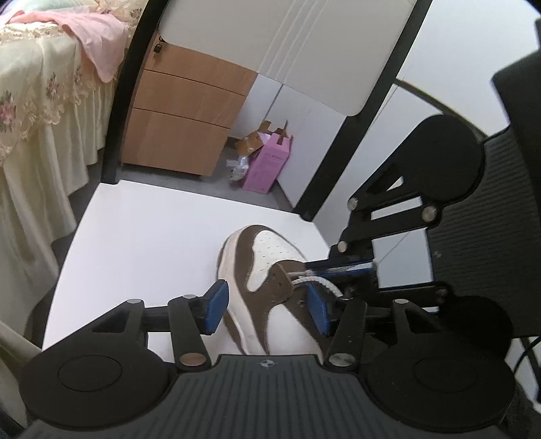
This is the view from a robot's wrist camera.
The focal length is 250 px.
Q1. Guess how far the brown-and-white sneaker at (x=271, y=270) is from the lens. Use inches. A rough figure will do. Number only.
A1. 8

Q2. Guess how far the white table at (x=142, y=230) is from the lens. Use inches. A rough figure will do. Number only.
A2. 10

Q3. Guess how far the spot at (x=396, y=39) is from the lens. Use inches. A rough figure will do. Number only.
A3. 10

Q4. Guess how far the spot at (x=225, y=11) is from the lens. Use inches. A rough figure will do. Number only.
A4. 8

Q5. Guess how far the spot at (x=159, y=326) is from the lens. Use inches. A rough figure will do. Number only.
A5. 3

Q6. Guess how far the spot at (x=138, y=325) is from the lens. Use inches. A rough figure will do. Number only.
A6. 3

